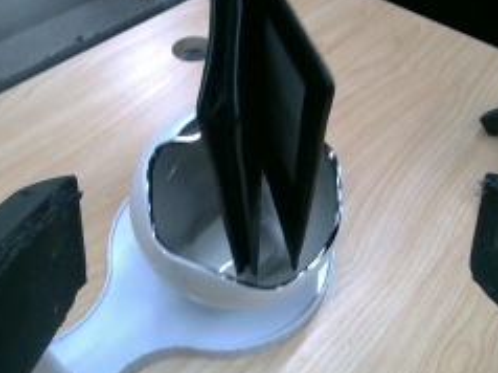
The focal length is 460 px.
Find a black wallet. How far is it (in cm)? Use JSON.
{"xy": [266, 89], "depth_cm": 22.4}
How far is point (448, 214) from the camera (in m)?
0.372
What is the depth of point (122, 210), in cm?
35.8
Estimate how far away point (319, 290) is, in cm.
31.6
